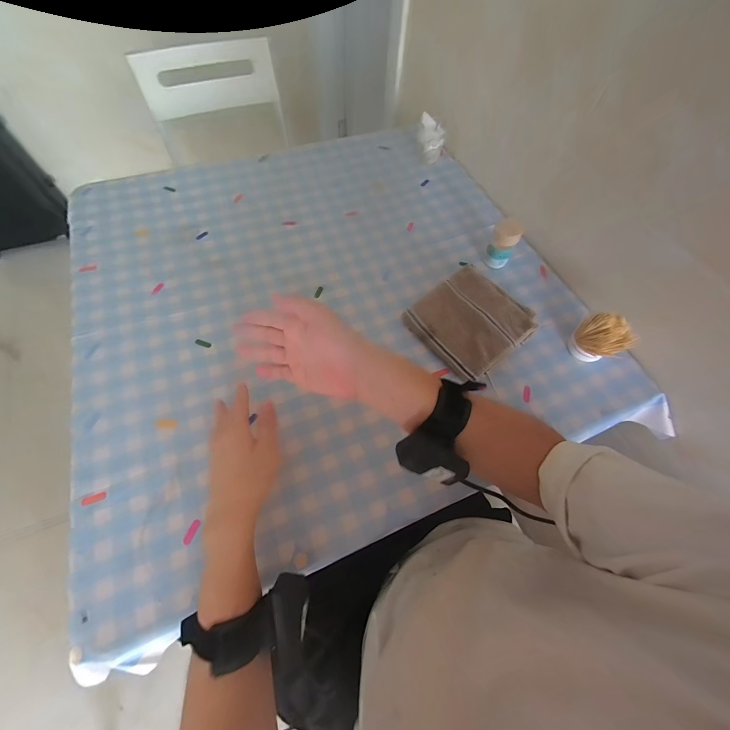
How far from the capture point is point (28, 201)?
128.9 centimetres

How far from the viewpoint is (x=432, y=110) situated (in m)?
0.829

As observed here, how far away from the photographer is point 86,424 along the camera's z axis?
44.1 centimetres

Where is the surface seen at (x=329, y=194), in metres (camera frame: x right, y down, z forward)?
(-0.079, -0.386, 0.717)

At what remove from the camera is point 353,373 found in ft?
1.021

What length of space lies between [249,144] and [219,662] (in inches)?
54.18

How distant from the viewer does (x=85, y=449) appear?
1.399 ft

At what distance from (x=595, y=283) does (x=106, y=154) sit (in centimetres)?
210.0

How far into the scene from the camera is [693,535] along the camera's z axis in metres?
0.202

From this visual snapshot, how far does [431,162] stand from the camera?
74.9 centimetres

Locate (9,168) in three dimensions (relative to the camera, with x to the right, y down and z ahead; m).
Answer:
(-1.350, -0.746, 1.204)

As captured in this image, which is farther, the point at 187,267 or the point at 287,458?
the point at 187,267

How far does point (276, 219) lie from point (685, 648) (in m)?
0.769

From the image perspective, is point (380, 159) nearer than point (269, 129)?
Yes

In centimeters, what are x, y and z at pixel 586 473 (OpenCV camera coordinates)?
(20.3, 9.9, 29.0)

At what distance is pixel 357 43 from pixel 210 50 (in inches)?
30.12

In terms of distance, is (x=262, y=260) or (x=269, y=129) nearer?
(x=262, y=260)

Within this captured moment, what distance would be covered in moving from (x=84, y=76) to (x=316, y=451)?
1.937m

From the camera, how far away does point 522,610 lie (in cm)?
27.3

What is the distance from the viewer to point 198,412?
46.3 cm

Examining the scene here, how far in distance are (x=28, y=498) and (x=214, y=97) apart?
56.38 inches

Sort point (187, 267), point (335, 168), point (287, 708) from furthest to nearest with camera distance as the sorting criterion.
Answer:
point (335, 168), point (187, 267), point (287, 708)

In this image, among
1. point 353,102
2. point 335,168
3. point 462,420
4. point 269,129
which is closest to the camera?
point 462,420
